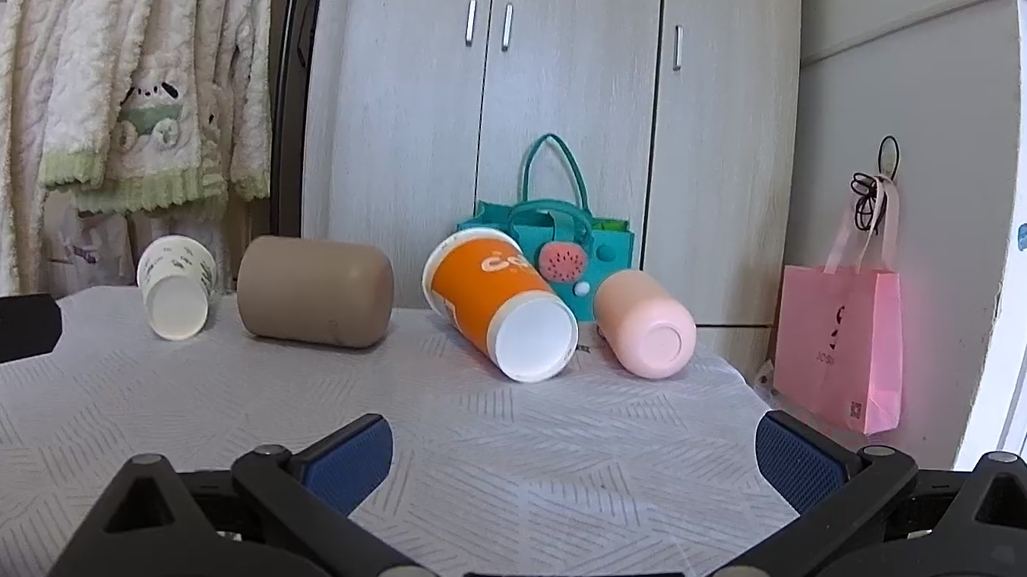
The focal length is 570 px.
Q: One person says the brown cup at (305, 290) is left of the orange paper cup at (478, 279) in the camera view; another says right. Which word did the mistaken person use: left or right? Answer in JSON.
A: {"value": "right"}
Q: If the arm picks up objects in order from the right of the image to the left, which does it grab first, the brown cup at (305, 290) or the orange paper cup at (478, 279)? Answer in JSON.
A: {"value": "the orange paper cup"}
